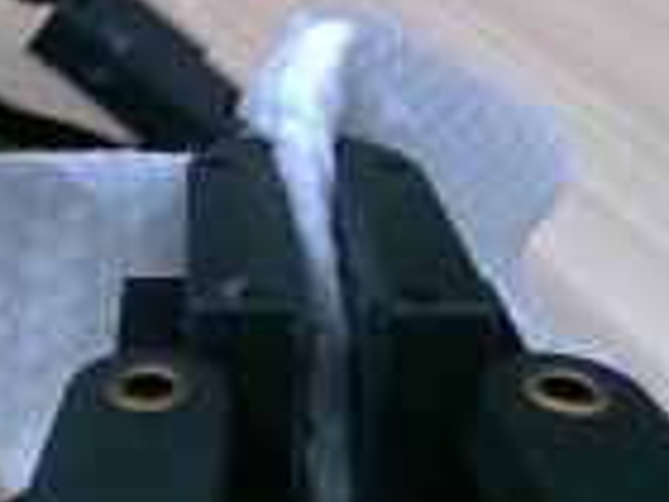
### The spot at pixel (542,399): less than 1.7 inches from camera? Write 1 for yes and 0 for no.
0

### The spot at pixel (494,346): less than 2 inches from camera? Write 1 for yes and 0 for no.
0

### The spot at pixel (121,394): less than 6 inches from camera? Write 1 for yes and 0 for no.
1

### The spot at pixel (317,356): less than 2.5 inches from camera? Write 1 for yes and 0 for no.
0

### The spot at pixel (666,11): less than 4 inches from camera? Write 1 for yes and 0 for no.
0

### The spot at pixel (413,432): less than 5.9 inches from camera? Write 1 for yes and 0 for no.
1

